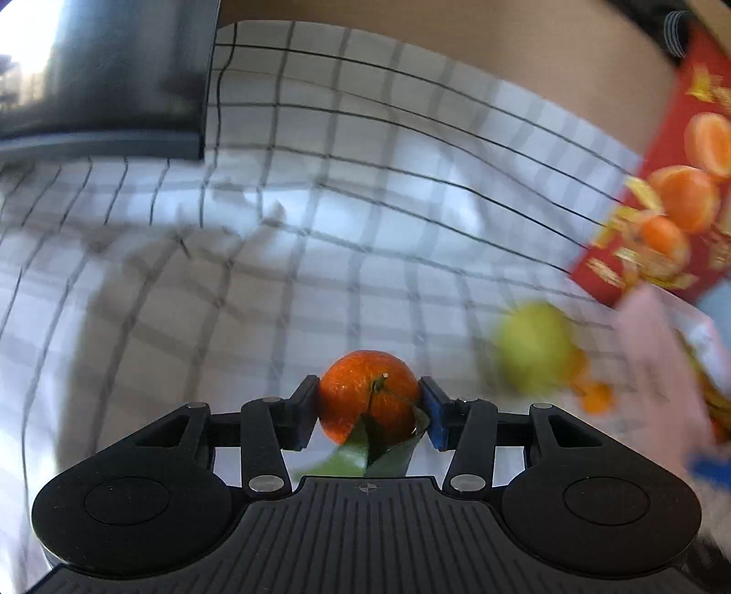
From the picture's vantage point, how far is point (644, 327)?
10.57 inches

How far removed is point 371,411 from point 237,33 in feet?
0.972

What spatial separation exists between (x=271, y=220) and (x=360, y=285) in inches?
3.22

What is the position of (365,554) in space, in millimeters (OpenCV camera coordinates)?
(0, 40, 44)

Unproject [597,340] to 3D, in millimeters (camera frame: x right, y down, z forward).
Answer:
(235, 38, 293)

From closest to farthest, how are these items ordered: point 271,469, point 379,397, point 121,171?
1. point 271,469
2. point 379,397
3. point 121,171

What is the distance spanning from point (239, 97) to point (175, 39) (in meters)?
0.108

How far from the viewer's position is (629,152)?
0.288m

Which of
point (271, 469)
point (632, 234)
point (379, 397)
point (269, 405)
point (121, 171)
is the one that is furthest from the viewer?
point (632, 234)

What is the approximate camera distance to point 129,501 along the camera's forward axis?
1.84 inches

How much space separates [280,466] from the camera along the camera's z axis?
0.066 meters

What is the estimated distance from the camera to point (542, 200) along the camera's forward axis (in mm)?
322

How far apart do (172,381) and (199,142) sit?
130 millimetres

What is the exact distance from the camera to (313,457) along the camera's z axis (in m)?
0.164

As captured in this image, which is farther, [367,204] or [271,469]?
[367,204]

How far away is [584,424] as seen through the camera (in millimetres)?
77

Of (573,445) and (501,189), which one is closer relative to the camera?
(573,445)

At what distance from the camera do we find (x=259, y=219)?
238 mm

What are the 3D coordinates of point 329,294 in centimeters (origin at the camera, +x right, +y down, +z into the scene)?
(-2.6, -0.6, 24.2)

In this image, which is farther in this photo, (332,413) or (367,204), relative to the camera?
(367,204)

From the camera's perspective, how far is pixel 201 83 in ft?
0.442

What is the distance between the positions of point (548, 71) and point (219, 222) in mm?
328

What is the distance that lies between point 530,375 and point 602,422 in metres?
0.110
